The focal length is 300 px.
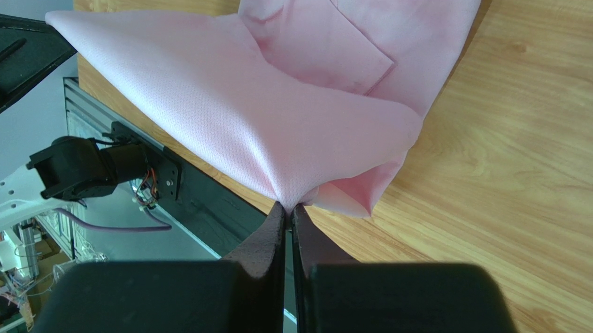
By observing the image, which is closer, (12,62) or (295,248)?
(295,248)

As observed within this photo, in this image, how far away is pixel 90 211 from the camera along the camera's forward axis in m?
0.733

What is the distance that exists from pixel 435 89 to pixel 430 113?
20mm

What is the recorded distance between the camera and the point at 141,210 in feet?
1.852

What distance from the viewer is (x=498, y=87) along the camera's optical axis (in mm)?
229

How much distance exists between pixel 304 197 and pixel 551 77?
0.205 m

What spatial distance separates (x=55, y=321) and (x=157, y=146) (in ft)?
1.710

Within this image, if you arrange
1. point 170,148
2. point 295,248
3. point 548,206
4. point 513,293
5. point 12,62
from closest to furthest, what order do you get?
point 295,248
point 12,62
point 548,206
point 513,293
point 170,148

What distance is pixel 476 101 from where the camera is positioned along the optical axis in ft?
0.786

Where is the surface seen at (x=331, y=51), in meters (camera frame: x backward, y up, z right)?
(-0.288, 0.110, 0.033)

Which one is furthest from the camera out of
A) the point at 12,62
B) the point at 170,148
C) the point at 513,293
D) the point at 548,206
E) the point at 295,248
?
the point at 170,148

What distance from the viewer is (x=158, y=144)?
1.643 feet

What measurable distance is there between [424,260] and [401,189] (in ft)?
0.233

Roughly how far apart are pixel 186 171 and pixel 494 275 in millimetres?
417

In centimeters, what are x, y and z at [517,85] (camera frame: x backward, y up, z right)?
(-22.3, 6.0, 16.3)

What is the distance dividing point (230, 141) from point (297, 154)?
3.3cm

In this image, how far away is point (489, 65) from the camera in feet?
0.751

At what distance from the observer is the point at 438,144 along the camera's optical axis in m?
0.264

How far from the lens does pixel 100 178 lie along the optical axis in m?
0.428

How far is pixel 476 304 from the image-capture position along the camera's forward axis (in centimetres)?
3.0

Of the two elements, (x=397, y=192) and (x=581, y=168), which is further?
(x=397, y=192)

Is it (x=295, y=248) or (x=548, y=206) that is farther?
(x=548, y=206)

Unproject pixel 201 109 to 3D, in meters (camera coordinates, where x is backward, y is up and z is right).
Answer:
(-0.156, 0.030, -0.049)
